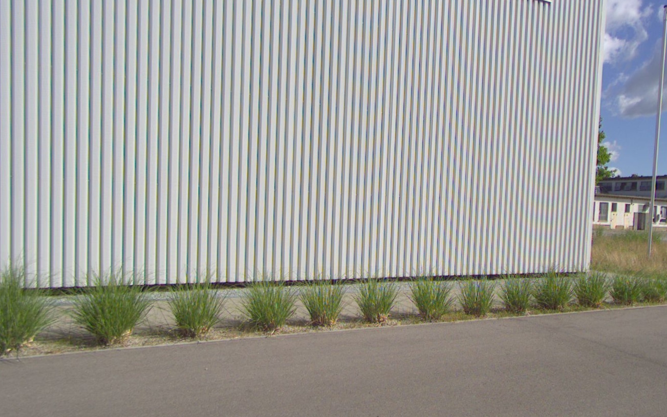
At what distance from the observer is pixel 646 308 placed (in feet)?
24.9

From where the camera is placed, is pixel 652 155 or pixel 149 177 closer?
pixel 149 177

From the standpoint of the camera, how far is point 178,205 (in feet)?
24.7

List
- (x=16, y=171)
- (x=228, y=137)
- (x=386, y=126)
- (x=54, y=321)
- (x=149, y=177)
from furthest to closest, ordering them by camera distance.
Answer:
(x=386, y=126) > (x=228, y=137) > (x=149, y=177) > (x=16, y=171) > (x=54, y=321)

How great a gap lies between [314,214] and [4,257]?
4.39 m

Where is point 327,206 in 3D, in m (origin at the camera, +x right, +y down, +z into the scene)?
(-0.09, -0.04, 8.58)

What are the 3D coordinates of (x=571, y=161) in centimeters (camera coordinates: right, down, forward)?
(525, -100, 1110)

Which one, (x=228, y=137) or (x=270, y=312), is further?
(x=228, y=137)

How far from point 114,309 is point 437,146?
6.48 metres

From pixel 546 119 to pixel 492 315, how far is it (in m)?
5.67

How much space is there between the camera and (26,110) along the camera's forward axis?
6.68 m

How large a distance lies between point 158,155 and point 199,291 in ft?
9.25

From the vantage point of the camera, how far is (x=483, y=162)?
10.0 meters

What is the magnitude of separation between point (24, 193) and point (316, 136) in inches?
168

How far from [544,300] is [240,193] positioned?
4.94 metres

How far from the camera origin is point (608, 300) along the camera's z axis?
8064mm

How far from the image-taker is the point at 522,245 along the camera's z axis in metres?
10.5

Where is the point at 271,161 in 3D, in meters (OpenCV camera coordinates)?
(-1.00, -0.71, 8.12)

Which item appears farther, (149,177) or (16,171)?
(149,177)

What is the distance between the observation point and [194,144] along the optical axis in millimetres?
7597

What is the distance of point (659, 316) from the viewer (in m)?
7.05

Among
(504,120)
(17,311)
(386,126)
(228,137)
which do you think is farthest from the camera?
(504,120)

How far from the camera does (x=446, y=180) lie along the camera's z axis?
31.7 ft
